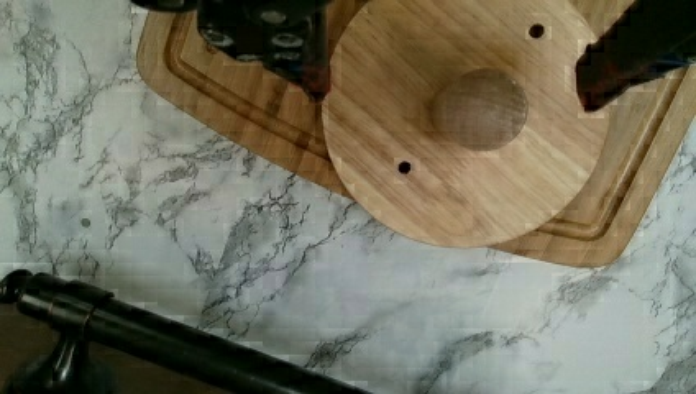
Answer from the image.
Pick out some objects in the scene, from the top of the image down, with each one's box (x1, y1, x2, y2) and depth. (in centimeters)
1. wooden cutting board: [138, 0, 696, 266]; 28.6 cm
2. black metal rail: [0, 271, 364, 394]; 23.9 cm

